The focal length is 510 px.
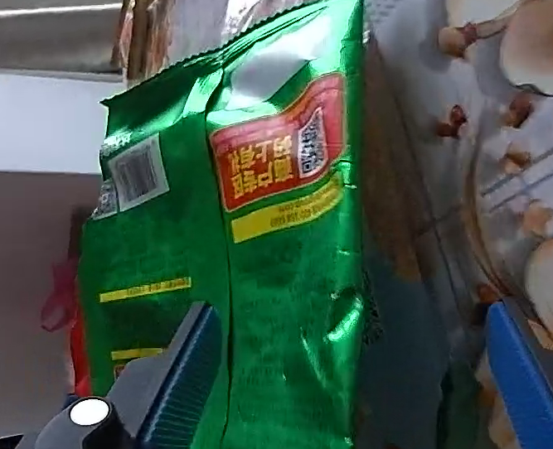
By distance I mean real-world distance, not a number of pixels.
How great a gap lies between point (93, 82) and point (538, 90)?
4.243 ft

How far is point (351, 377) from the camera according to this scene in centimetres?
10.7

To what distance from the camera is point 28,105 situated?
1.104 metres

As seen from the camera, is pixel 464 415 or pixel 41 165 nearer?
pixel 464 415

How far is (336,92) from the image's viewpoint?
0.396 ft

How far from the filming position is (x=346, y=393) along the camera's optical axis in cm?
10.7

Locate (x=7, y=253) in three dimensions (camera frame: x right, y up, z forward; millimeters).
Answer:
(-671, -82, 1141)

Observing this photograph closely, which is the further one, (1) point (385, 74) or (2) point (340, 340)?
(1) point (385, 74)

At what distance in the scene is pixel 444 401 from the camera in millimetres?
125

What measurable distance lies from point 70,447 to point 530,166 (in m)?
0.104

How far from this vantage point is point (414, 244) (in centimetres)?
13.5

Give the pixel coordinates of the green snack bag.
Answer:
(253,270)

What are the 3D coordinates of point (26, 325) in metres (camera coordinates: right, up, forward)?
(-0.687, -0.280, 1.255)

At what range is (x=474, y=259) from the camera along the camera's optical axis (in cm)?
11.5

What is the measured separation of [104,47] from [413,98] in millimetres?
1296

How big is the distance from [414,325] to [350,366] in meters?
0.031

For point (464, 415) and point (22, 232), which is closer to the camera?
point (464, 415)

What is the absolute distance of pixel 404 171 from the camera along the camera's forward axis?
0.138 meters
